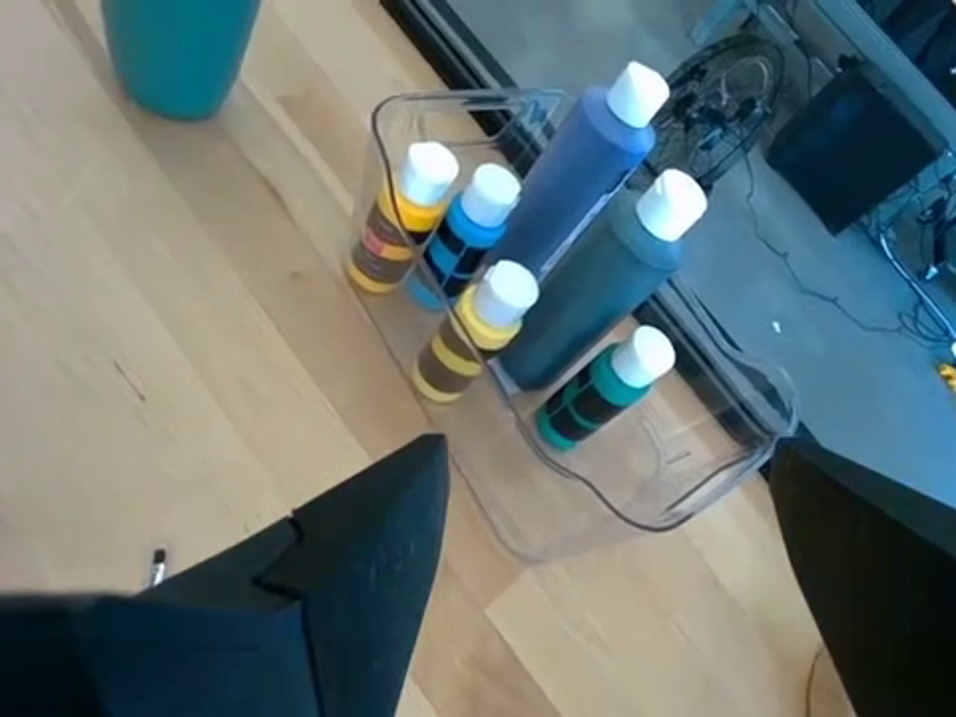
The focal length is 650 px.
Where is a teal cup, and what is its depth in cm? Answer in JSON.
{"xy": [176, 38], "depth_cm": 33.5}
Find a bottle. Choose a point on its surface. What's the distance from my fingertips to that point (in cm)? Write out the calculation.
Where the fingertips would meet: at (619, 463), depth ≈ 10.9 cm
Bottle: at (624, 259), depth ≈ 31.9 cm
Forward = object depth - fingertip depth = 31.9 - 10.9 = 21.0 cm
Right of the fingertips ≈ 2.3 cm
Down from the fingertips ≈ -6.4 cm
Straight-line distance = √(forward² + right² + down²) = √(21.0² + 2.3² + (-6.4)²) = 22.1 cm
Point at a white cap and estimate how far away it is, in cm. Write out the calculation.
Pixel: (642, 90)
Opposite edges: (619, 118), (654, 72)
Apparent span = √((654 - 619)² + (118 - 72)²) = 58 px
Physical span ≈ 3.0 cm
Distance from the camera = focal length · physical span / apparent span = 650 · 3.0 / 58 = 33.6 cm
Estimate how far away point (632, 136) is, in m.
0.356
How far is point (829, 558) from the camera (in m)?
0.088
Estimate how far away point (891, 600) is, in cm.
7.5
